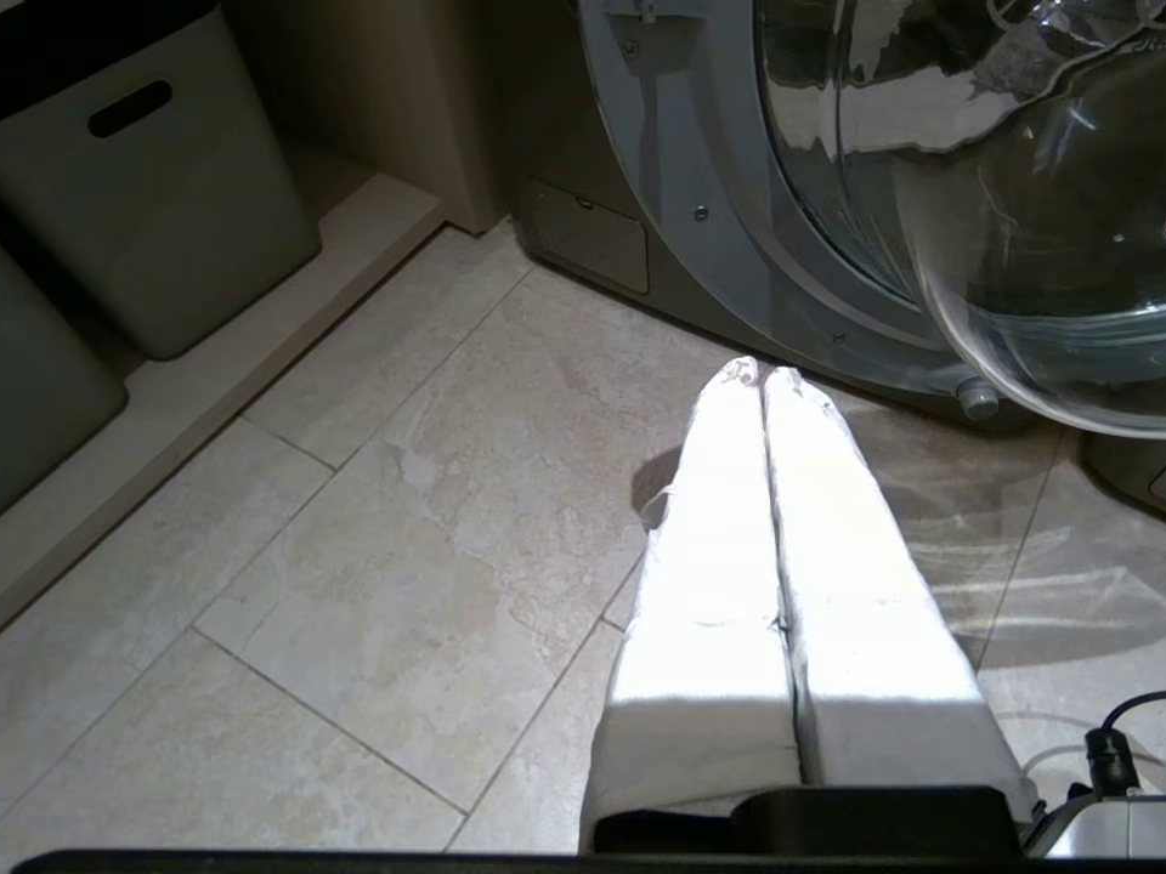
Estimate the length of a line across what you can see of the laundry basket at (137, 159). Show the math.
Actual size ≈ 24.0 cm
Edges: (16, 220), (258, 99)
Size in the image = √((258 - 16)² + (220 - 99)²) = 271 px
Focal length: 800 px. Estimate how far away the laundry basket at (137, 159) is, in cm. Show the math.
Depth = focal length × actual size / size in the image = 800 × 24.0 / 271 = 70.8 cm
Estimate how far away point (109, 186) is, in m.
0.722
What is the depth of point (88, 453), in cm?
82.2
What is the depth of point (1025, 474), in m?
0.861
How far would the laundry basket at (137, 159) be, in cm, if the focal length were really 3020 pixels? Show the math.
Depth = focal length × actual size / size in the image = 3020 × 24.0 / 271 = 267.5 cm
